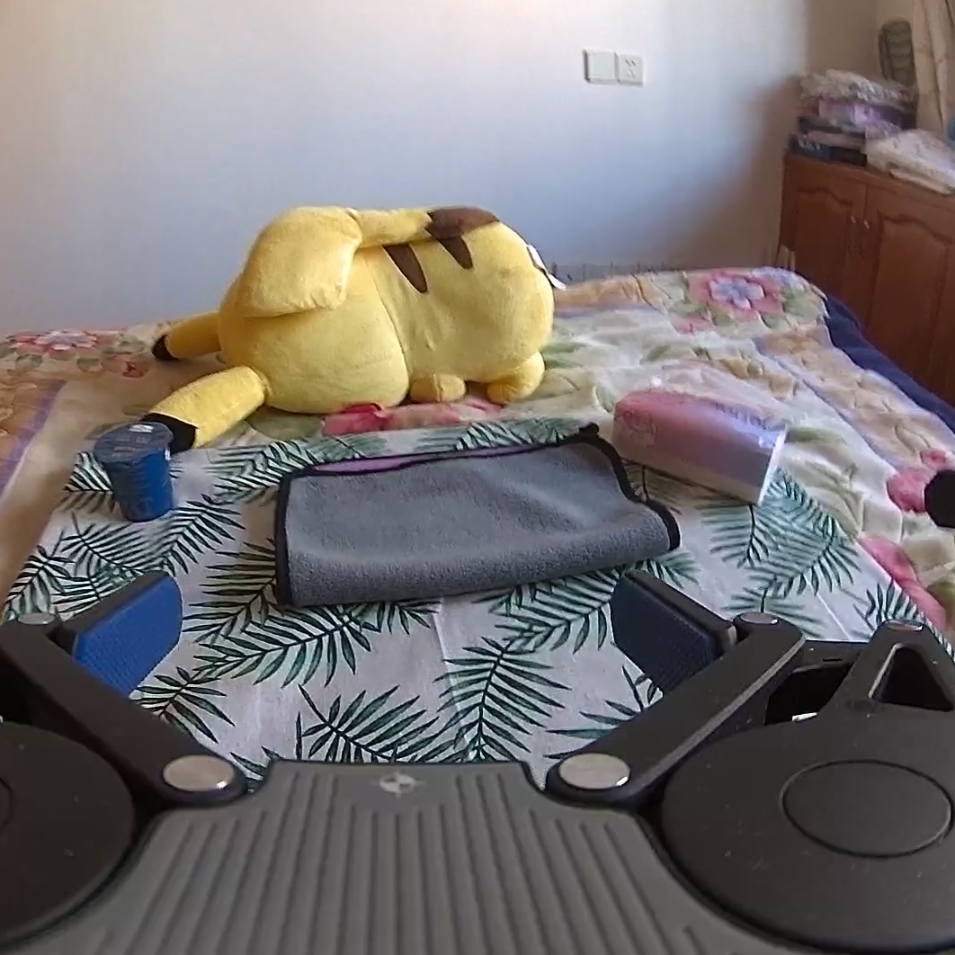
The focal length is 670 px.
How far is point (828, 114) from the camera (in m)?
1.464
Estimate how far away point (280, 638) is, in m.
0.411
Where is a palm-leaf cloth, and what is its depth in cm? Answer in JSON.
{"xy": [359, 680], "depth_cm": 38.5}
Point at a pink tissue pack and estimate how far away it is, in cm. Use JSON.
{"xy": [700, 446], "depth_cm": 54.5}
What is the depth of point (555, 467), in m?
0.578
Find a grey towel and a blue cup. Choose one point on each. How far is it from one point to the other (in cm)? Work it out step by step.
Grey towel: at (467, 522), depth ≈ 51.2 cm
Blue cup: at (138, 468), depth ≈ 51.1 cm
Gap across the image ≈ 26.5 cm
Depth gap = 51.2 − 51.1 = 0.1 cm
Straight-line distance = √(gap across the image² + depth gap²) = √(26.5² + 0.1²) = 26.5 cm
